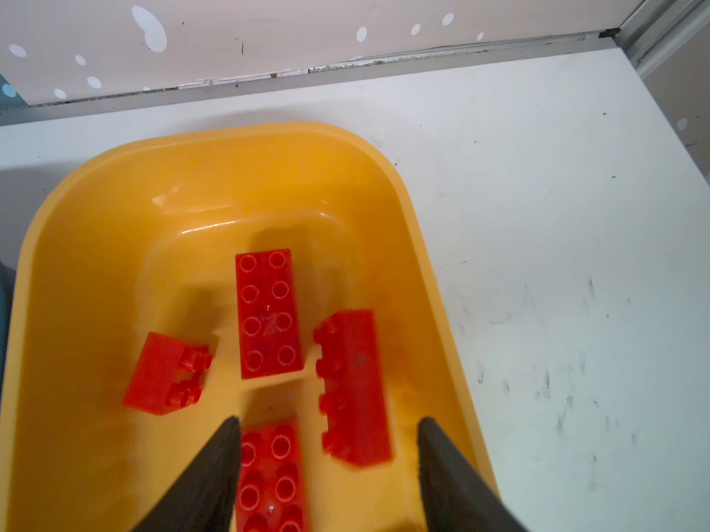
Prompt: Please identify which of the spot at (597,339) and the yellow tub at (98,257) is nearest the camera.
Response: yellow tub at (98,257)

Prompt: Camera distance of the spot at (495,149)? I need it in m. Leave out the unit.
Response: 0.242

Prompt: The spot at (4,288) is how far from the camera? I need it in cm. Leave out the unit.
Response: 10.3

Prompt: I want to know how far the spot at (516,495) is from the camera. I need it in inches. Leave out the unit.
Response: 6.8

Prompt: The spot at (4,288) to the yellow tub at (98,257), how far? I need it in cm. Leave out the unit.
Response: 3.6

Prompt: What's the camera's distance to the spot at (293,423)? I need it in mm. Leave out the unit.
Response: 150

